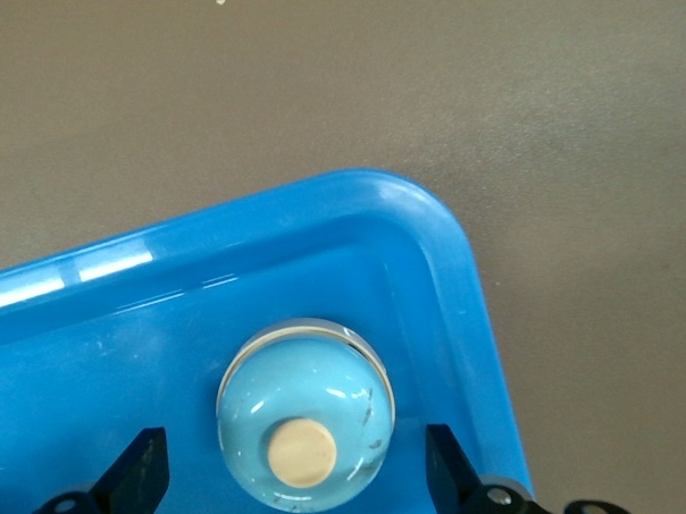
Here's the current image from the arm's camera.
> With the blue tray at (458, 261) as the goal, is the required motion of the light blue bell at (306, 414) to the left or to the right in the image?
right
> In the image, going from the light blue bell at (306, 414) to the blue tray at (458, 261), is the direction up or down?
up
